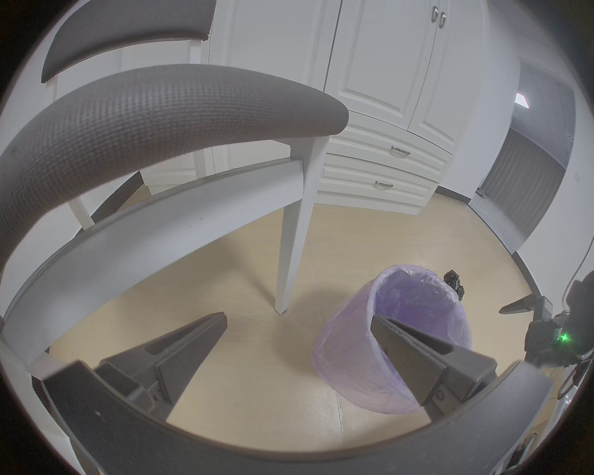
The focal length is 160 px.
Input: Depth of pixel (392,198) from the viewer (inches)?
Output: 31.4
Input: In this picture, how far from the camera is pixel (412,291) (inches)?
Output: 10.9
Input: Which one's further back, pixel (246,150) or pixel (395,169)?
Output: pixel (395,169)
Input: Based on this photo, what's the distance between pixel (412,291) and pixel (419,153) (inches)?
Output: 27.7
